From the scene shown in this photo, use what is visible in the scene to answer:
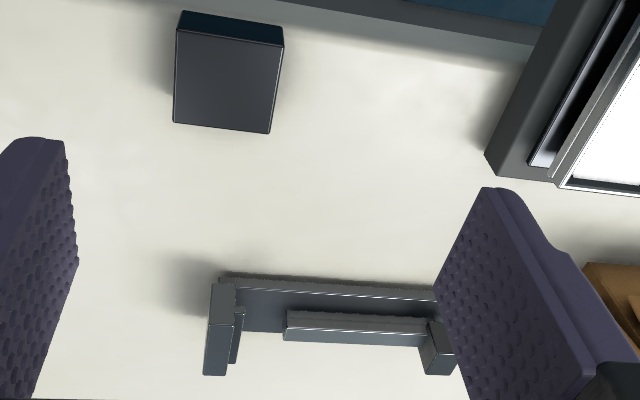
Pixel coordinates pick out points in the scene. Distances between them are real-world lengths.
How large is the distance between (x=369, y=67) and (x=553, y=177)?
0.451 ft

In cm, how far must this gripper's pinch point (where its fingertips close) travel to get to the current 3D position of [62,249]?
4.8

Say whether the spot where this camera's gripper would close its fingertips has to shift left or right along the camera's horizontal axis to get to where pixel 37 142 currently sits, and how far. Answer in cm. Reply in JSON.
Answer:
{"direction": "left", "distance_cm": 4.6}

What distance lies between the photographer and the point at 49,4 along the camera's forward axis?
29.6 cm

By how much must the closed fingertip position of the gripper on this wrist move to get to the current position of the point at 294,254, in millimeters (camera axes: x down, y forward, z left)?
(40, 310, 11)

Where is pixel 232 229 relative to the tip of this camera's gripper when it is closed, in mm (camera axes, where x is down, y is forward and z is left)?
(17, 286, 59)

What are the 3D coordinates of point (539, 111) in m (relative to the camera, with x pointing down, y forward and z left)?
(-0.057, 0.336, -0.141)

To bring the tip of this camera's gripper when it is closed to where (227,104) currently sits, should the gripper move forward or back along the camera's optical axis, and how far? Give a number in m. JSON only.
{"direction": "forward", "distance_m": 0.182}

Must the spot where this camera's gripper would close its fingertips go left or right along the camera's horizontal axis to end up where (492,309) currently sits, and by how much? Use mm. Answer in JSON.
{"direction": "right", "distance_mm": 50}

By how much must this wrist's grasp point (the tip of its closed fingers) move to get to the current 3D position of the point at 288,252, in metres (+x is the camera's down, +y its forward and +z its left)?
(0.038, 0.308, 0.016)

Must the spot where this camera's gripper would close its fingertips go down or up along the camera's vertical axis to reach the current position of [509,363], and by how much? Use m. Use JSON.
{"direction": "down", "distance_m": 0.028}

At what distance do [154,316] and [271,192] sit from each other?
6.93 inches

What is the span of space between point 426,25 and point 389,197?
0.860 meters

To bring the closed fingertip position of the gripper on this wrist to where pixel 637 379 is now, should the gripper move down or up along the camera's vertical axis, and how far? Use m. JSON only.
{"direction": "down", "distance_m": 0.024}

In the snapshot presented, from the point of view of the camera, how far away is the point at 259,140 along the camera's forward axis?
36.6 centimetres

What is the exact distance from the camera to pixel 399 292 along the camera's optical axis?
472 mm

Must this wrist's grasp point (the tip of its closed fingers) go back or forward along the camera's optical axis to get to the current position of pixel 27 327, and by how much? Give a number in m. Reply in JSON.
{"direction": "back", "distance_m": 0.035}

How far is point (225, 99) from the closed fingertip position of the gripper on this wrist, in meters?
0.197

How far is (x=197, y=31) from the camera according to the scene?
284mm

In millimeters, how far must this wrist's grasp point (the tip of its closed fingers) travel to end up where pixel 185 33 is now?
191
